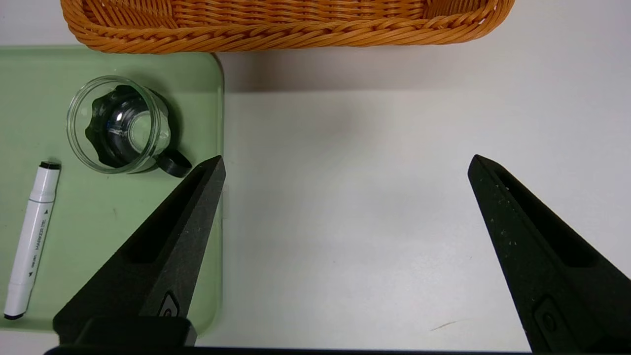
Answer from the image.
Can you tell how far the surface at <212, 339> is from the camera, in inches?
It's 11.5 in away.

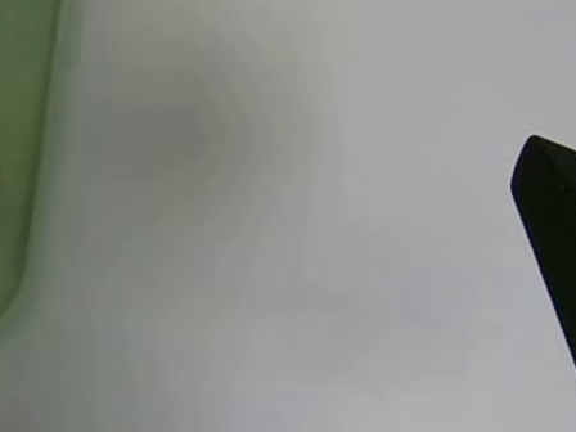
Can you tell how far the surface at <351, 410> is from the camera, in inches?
It's 11.9 in away.

